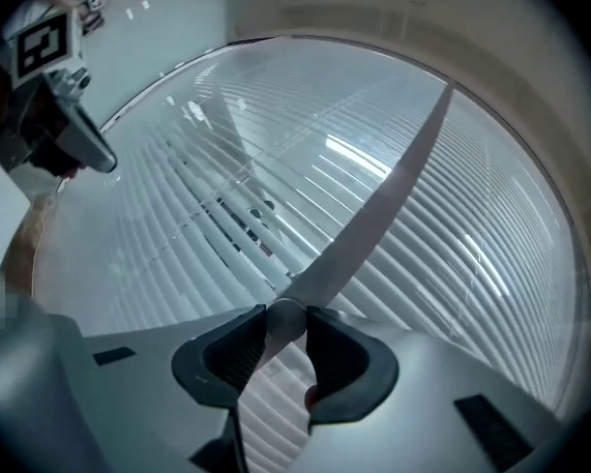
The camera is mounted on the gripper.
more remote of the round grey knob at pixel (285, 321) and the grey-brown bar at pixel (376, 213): The grey-brown bar
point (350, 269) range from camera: 13 centimetres
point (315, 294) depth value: 12 centimetres
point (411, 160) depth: 17 centimetres
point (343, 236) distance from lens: 14 centimetres
